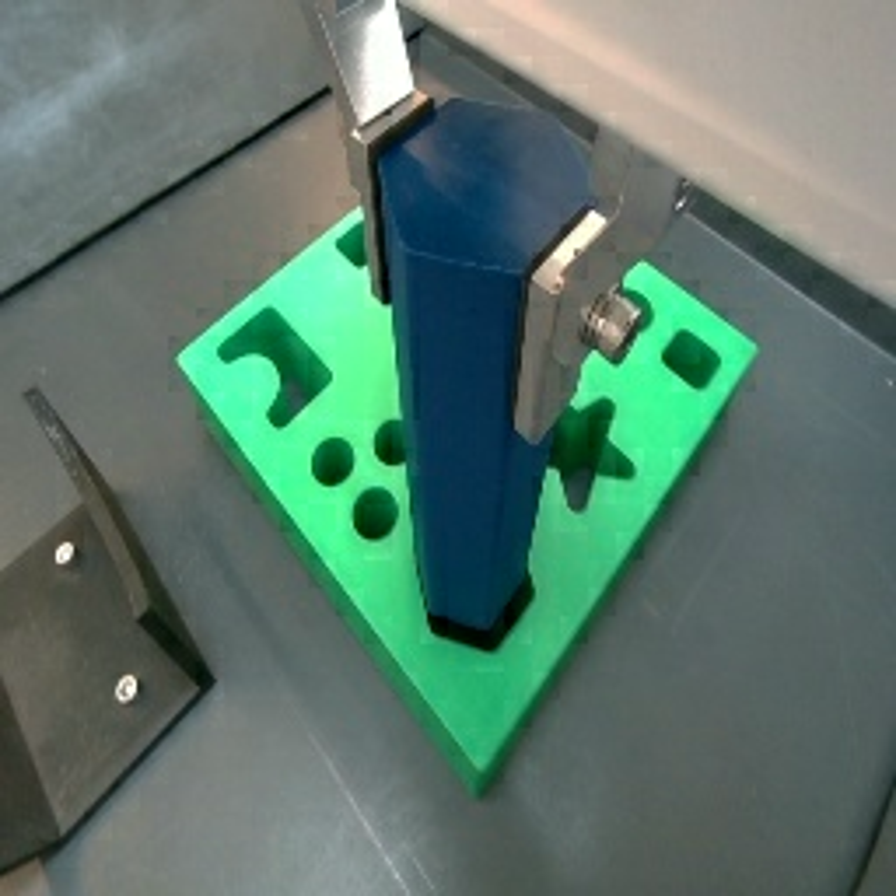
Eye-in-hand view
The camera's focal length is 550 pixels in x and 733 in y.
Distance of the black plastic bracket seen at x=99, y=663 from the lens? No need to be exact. About 0.27 metres.
